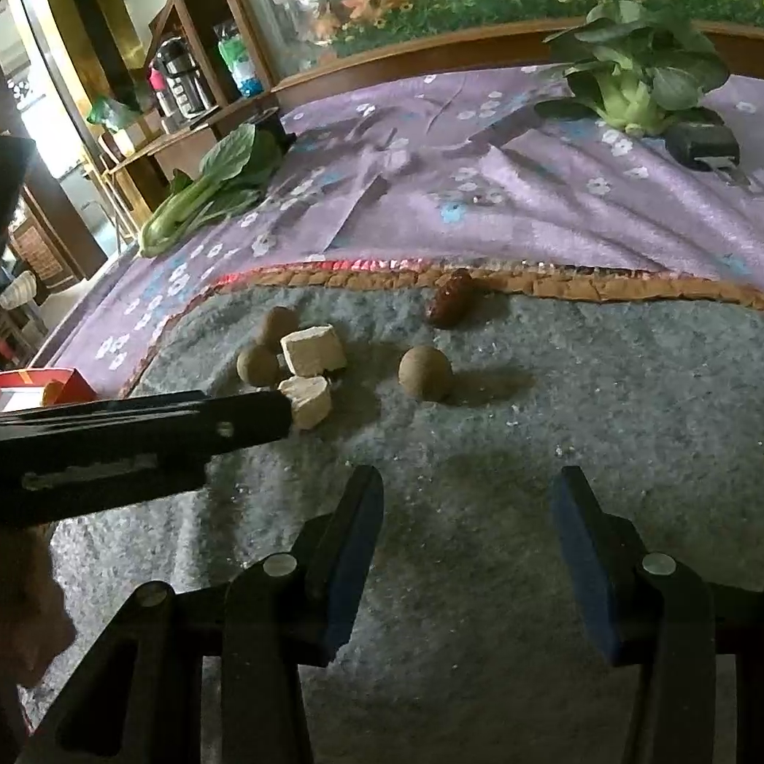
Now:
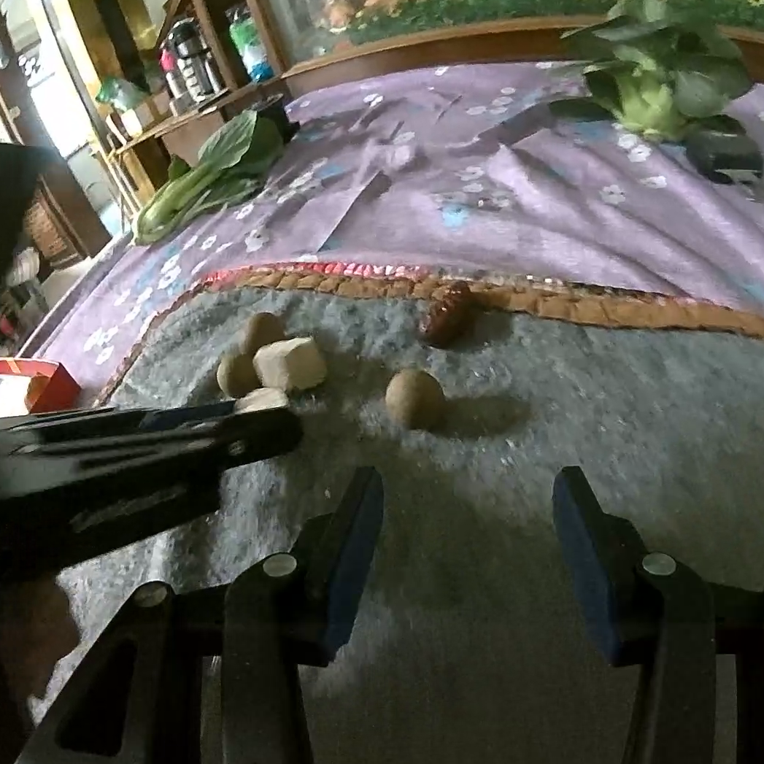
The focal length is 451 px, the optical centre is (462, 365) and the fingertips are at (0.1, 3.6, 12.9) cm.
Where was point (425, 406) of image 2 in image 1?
[435, 380]
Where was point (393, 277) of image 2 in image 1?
[398, 270]
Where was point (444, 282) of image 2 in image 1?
[446, 270]
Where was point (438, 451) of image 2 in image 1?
[449, 419]
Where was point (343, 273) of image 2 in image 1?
[351, 268]
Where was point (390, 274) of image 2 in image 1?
[394, 267]
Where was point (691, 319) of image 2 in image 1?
[673, 290]
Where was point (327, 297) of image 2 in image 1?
[337, 291]
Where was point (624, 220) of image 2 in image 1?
[610, 209]
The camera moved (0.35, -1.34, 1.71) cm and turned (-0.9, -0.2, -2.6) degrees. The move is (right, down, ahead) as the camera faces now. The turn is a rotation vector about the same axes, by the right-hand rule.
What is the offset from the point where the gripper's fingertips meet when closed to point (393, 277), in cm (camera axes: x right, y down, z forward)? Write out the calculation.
Match in image 1: (398, 270)
Lens distortion: too large to triangulate
Depth by eye ≈ 23.0 cm
Right of the camera = (x - centre x) * depth / focal length = (393 - 462) * 23.0 / 451 = -3.5 cm
Down from the camera = (y - centre y) * depth / focal length = (277 - 365) * 23.0 / 451 = -4.5 cm
Offset = (right, down, depth) - fingertips = (-3.5, -4.5, 23.0) - (0.1, 3.6, 12.9) = (-3.6, -8.1, 10.1) cm
Would the fingertips close on that exact spot? no
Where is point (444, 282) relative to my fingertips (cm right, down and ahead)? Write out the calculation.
Match in image 1: (446, 270)
Lens distortion: small
Without the rotation = (446, 270) rotated by (0.9, 0.2, 2.6) degrees = (452, 262)
Disparity in y = 262 - 282 = -20 px
Pixels from centre = 262 - 365 = -103 px
Depth = (focal length * move down - pixels from centre * move ahead) / disparity = (451 * (-1.34) - (-103) * 1.71) / (-20) = (-604.34 - (-176.13)) / (-20) = -428.21 / (-20) = 21.4 cm
Right of the camera = (x - centre x) * depth / focal length = (444 - 462) * 21.4 / 451 = -0.9 cm
Down from the camera = (y - centre y) * depth / focal length = (282 - 365) * 21.4 / 451 = -3.9 cm
Offset = (right, down, depth) - fingertips = (-0.9, -3.9, 21.4) - (0.1, 3.6, 12.9) = (-1.0, -7.5, 8.5) cm
Would the fingertips close on that exact spot? no
